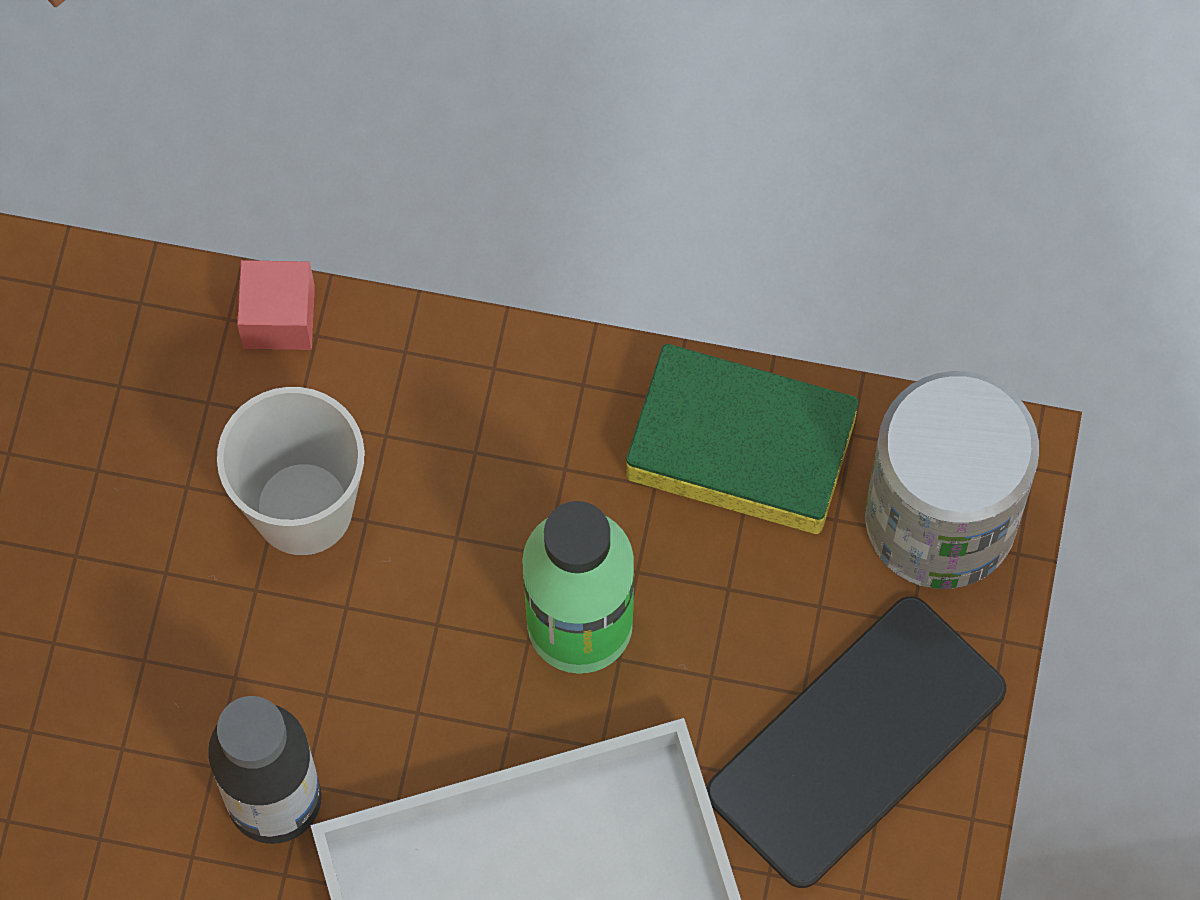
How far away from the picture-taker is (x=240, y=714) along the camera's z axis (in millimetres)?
1731

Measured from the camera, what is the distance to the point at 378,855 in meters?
1.83

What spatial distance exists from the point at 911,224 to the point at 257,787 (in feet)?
3.46

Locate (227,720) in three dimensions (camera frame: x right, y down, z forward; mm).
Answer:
(-166, 120, 1730)

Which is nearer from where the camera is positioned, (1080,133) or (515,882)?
(515,882)

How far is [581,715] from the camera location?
1.86 meters

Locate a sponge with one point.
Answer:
(741,438)

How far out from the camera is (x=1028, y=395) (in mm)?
2648

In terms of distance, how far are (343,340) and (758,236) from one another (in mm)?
807

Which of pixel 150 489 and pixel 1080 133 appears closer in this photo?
pixel 150 489

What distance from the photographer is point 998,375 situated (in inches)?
104.47

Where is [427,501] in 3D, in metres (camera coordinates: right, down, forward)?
(-0.084, 0.025, 1.894)

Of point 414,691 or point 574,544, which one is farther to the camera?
point 414,691

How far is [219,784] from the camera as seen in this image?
1.77m

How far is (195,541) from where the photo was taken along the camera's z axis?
1888 millimetres

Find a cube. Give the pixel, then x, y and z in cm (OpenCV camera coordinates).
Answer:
[276,305], at (-15.7, -7.0, 189.2)

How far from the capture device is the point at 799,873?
1.82 meters

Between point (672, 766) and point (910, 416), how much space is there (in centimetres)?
20.6
